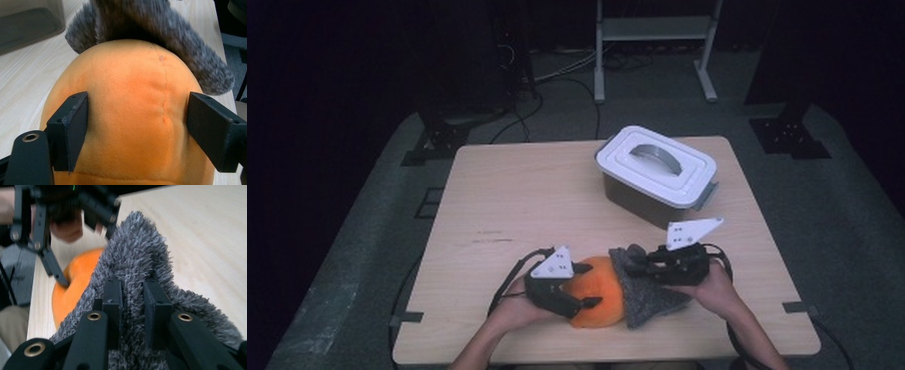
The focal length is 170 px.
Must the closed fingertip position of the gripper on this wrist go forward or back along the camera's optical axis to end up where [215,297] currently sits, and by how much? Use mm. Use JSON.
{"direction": "forward", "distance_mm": 123}

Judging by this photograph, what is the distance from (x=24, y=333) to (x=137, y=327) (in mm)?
304

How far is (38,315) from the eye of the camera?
231 millimetres

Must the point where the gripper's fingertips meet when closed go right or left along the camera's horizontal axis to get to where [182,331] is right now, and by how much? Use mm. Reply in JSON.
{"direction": "right", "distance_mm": 19}

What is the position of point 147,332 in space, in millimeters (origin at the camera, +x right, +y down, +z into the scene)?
(11, 26, 80)

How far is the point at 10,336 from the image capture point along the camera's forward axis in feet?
0.971

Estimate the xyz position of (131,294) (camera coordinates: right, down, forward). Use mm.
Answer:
(4, 9, 90)

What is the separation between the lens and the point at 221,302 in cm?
23.0

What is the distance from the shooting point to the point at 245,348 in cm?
5.6

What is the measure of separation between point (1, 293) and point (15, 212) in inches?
16.28

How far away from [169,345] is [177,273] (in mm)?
213

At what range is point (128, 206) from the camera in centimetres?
45.6

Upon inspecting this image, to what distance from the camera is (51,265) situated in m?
0.153

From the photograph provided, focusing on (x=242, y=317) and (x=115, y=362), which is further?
(x=242, y=317)

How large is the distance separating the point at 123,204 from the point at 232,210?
0.264 m

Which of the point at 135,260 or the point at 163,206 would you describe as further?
the point at 163,206

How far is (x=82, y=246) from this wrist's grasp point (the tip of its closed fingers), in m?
0.257

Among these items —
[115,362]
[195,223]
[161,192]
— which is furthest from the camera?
[161,192]

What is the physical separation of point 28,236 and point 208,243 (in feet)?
0.981

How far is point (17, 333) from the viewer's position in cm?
30.2

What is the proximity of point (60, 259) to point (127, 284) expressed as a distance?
26.1 cm

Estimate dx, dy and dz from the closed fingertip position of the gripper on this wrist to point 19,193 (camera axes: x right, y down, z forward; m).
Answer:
(-0.107, -0.093, 0.048)

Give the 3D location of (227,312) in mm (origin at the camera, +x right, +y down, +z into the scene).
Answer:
(130, 44, 218)

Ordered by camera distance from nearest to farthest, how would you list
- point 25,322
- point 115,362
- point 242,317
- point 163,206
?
point 115,362
point 242,317
point 25,322
point 163,206

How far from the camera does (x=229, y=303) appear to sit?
0.227 m

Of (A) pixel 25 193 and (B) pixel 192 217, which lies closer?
(A) pixel 25 193

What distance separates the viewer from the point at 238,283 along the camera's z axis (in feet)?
0.822
